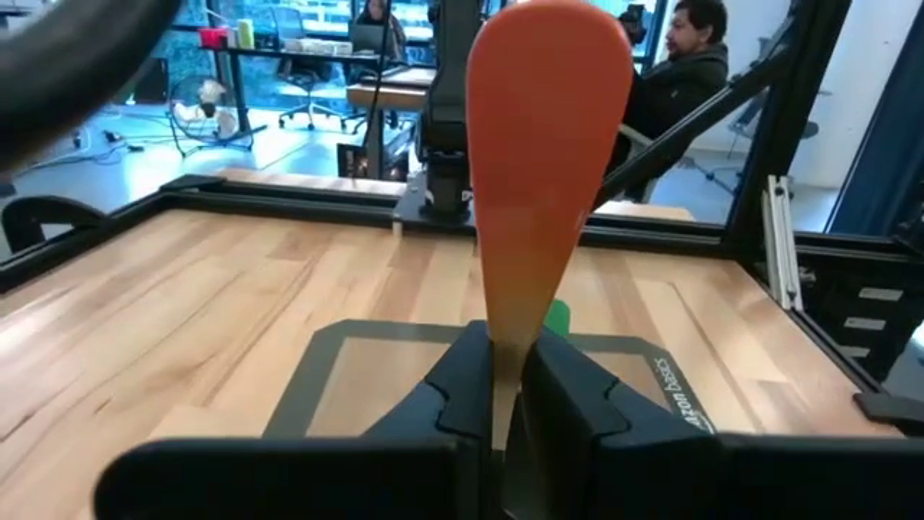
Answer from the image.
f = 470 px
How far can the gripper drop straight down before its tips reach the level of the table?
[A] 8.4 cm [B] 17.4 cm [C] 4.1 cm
B
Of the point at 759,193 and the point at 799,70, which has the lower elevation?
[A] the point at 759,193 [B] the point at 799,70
A
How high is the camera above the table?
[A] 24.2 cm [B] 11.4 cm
A
